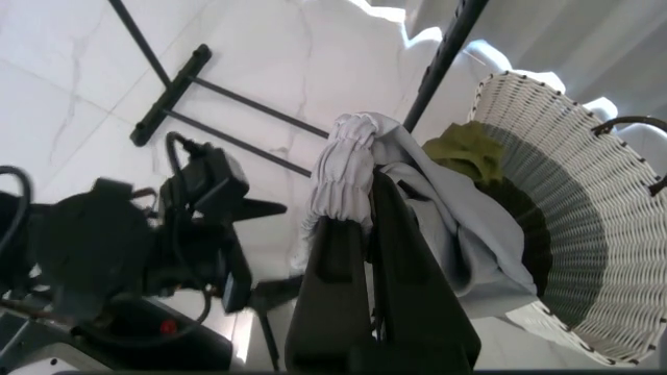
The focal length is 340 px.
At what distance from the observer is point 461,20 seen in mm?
453

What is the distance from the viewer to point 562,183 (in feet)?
2.460

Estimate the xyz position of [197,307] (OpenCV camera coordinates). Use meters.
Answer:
(-0.270, 0.245, 0.678)

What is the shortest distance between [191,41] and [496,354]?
4.528ft

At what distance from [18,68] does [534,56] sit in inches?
67.87

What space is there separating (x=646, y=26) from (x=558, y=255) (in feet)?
2.207

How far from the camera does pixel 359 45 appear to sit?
1.220m

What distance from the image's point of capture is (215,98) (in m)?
1.109

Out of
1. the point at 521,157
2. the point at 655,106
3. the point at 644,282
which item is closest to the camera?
the point at 644,282

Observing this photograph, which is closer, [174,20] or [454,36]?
[454,36]

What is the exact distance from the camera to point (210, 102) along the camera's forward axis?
1102 millimetres

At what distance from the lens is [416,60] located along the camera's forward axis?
1.213m

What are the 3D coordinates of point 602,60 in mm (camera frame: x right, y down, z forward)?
(837, -387, 1019)

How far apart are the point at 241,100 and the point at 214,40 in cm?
27.9

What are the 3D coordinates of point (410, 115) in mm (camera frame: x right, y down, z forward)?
(161, -146, 683)

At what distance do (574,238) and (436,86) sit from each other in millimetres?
495

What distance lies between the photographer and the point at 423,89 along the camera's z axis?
606mm

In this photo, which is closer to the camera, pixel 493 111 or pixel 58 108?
pixel 493 111

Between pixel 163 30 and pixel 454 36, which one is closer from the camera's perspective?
pixel 454 36

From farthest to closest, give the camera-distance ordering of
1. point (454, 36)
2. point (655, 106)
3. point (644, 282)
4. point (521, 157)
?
point (655, 106) > point (521, 157) > point (644, 282) > point (454, 36)

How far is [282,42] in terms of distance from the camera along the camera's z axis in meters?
1.203

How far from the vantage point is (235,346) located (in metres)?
0.633

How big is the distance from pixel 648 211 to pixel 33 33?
1785 mm
